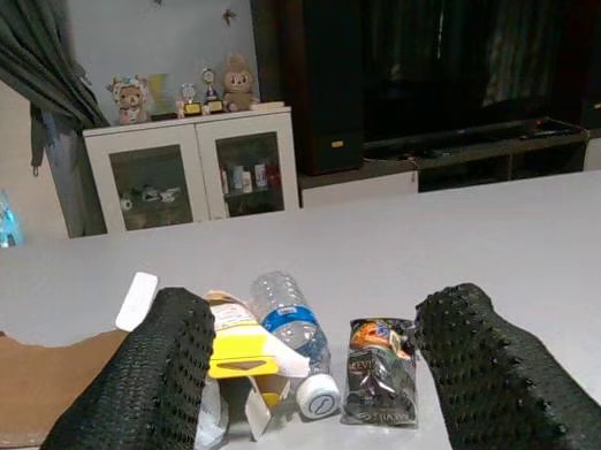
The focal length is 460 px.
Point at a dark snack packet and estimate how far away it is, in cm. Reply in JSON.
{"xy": [382, 371], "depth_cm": 31.6}
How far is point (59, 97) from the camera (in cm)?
158.2
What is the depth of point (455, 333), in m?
0.089
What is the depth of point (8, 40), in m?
1.464
